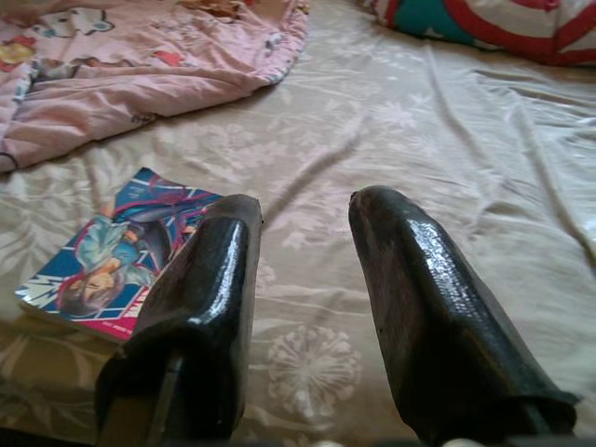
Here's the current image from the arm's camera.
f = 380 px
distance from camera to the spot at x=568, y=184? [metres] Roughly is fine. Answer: roughly 0.56 m
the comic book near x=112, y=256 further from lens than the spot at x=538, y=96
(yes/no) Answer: no
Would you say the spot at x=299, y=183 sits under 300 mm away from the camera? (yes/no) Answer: no
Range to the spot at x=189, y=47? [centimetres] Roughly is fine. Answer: roughly 79 cm
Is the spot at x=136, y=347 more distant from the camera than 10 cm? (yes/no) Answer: no
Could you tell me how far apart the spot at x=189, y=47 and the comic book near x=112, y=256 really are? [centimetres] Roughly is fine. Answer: roughly 58 cm
